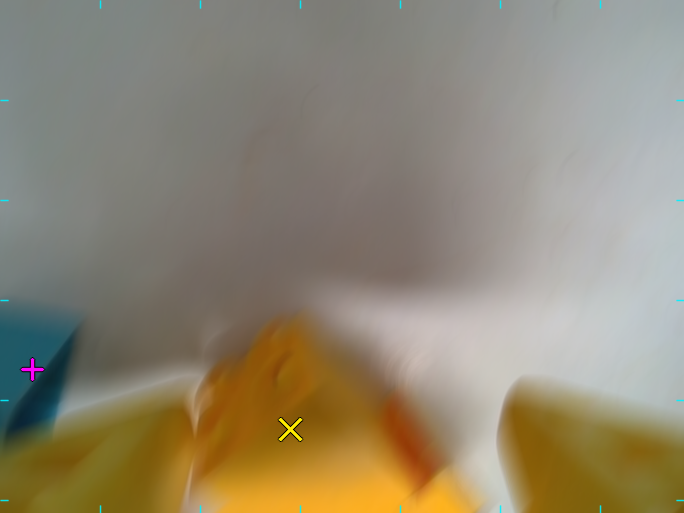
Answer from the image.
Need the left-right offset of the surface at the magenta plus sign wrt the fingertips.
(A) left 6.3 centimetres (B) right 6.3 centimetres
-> (A)
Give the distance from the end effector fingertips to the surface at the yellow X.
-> 2.0 centimetres
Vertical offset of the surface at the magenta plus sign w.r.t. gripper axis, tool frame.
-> up 1.6 centimetres
